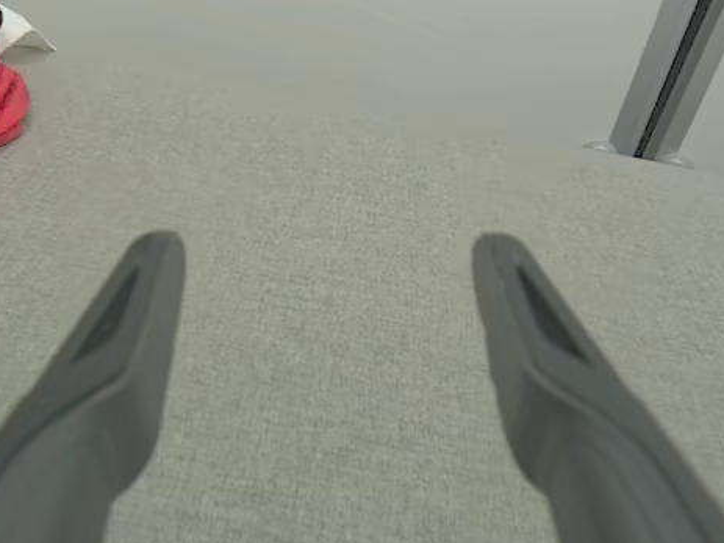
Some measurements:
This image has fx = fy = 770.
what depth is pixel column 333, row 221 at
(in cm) 31.7 centimetres.
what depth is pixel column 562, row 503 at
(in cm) 7.8 centimetres.
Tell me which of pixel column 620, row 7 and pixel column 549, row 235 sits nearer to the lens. Pixel column 549, row 235.
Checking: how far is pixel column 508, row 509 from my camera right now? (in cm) 21.6 centimetres.
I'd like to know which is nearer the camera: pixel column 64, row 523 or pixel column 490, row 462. Pixel column 64, row 523.
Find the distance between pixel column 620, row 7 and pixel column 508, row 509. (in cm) 56.5 centimetres.
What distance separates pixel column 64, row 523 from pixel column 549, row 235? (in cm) 29.1 centimetres.
